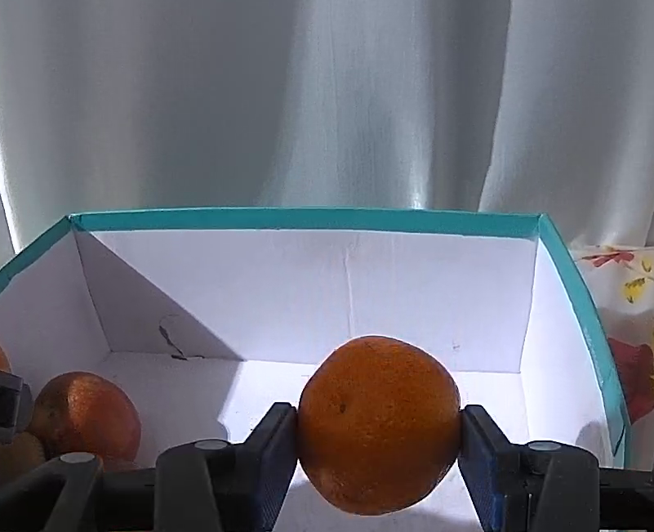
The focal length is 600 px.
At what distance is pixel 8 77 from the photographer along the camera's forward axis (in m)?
0.339

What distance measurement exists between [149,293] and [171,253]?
37 mm

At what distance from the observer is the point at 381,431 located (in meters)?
0.124

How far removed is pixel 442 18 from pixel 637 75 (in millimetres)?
148

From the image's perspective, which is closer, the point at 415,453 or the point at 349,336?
the point at 415,453

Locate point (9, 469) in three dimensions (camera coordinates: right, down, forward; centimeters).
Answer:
(-14.5, 9.0, 23.8)

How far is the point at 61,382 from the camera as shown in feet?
0.985

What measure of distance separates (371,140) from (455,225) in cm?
11.8

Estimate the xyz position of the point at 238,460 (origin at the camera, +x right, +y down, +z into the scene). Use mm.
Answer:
(-16, 34, 102)

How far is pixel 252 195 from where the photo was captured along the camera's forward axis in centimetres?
43.3

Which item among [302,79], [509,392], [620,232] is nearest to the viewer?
[509,392]

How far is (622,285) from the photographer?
1.386 feet

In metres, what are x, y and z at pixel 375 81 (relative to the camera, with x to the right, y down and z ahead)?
(0.031, -0.120, 0.384)

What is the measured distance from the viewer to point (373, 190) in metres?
0.430

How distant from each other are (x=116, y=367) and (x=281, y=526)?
17.6 cm

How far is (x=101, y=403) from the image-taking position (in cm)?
29.3

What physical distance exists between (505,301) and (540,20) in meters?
0.188

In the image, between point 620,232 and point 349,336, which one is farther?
point 620,232

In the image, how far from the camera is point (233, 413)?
0.350 meters

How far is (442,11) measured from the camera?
35.4cm

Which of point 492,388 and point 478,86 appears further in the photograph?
point 478,86

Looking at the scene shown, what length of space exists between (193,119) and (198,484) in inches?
13.53

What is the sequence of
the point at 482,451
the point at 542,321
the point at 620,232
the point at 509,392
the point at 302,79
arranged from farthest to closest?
the point at 620,232 → the point at 302,79 → the point at 509,392 → the point at 542,321 → the point at 482,451
